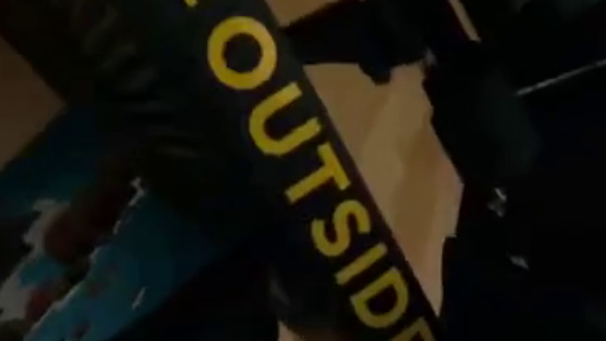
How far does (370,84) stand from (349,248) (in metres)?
0.304

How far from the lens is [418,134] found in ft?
1.388

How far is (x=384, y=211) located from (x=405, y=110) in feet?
0.359

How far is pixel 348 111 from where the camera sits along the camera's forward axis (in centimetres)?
34.3

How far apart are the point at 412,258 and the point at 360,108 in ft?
0.353

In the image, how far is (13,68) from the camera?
0.172 m

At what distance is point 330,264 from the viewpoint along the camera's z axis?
0.297 feet

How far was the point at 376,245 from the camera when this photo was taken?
0.301 ft

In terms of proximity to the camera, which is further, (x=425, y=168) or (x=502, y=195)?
(x=502, y=195)

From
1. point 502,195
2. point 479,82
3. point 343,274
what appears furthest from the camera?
point 502,195

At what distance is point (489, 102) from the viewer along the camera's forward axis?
165 millimetres

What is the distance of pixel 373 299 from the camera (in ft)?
0.300

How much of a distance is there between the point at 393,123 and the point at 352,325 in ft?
1.023

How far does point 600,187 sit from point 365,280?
0.533 metres

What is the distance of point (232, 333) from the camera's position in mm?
72

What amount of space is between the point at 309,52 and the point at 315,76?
149mm

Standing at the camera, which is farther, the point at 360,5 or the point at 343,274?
the point at 360,5

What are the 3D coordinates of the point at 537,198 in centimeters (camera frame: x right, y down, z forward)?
(25.2, 3.0, 55.4)

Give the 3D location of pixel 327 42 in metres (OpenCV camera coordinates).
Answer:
(0.008, -0.042, 0.172)

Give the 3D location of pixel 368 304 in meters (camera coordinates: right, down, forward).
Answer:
(0.012, 0.024, 0.091)

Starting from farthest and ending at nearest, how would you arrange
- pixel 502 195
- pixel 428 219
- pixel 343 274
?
pixel 502 195 → pixel 428 219 → pixel 343 274

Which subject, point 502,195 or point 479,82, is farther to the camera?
point 502,195

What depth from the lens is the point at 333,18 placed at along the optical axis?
177 mm
